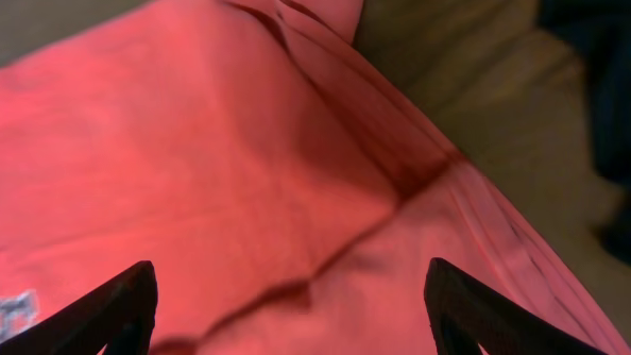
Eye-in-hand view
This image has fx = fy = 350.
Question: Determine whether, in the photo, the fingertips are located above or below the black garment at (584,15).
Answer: below

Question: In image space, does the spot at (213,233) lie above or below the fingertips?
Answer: above

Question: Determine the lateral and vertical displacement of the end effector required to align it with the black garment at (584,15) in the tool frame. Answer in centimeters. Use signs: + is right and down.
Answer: (14.6, -6.7)

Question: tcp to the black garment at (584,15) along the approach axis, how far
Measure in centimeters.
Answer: 11.4

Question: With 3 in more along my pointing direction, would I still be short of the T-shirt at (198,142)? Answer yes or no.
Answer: yes

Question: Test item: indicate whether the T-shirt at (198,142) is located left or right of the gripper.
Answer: left

